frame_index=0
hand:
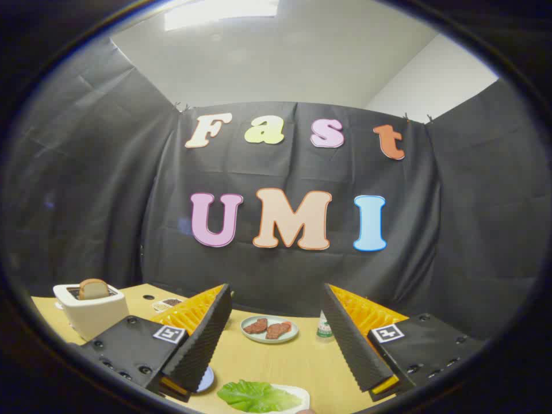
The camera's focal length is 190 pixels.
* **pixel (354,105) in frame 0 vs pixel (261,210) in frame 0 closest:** pixel (261,210) in frame 0
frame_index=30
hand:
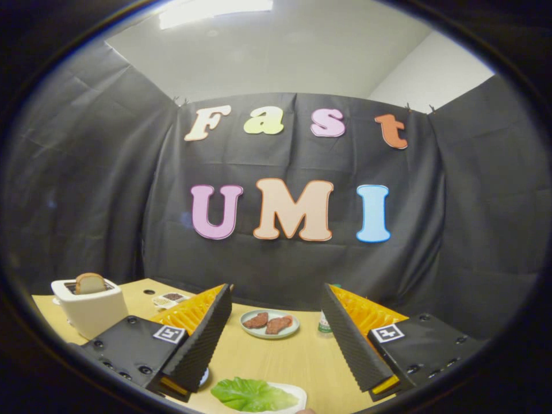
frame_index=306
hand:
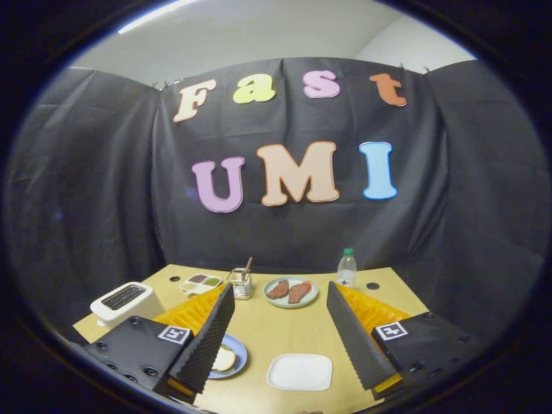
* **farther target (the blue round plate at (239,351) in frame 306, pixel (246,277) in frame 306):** pixel (246,277) in frame 306
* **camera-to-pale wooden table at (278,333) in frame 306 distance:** 42.3 cm
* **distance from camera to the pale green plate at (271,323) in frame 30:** 52.7 cm
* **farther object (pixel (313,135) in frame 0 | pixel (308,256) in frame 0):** pixel (313,135) in frame 0
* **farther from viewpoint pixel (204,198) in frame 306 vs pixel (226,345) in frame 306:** pixel (204,198) in frame 306
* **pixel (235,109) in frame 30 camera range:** 112.5 cm
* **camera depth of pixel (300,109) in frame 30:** 105.0 cm
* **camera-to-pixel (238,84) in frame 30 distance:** 186.9 cm
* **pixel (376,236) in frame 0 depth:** 82.3 cm
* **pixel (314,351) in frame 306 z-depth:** 33.2 cm
